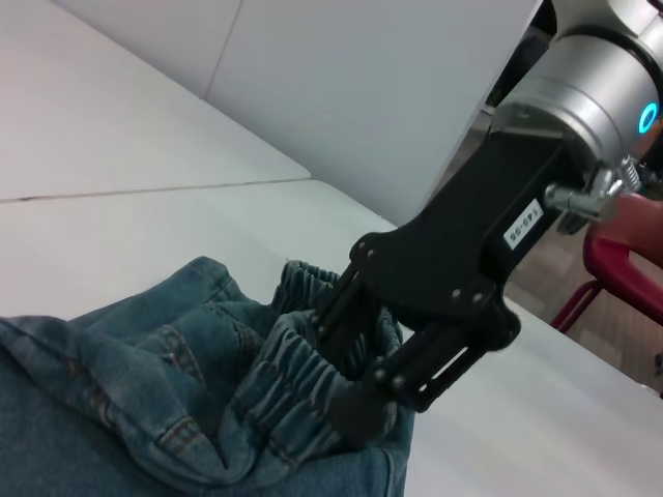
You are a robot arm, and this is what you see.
Find the red chair. Give the pixel, then the depth in inches. Answer: x=623, y=269, 55 in
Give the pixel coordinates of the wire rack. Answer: This photo doesn't show any wire rack.
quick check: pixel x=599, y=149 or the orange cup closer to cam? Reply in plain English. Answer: The camera can't see the orange cup from here.
